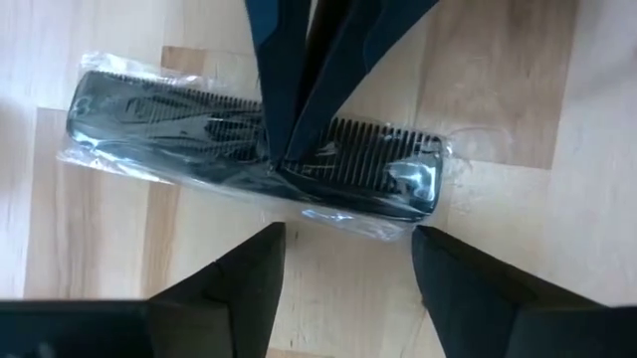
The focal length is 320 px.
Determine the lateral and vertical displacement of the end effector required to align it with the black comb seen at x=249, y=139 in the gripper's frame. 3.3cm to the left, 3.1cm up.
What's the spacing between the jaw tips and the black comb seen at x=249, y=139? 4.6cm.
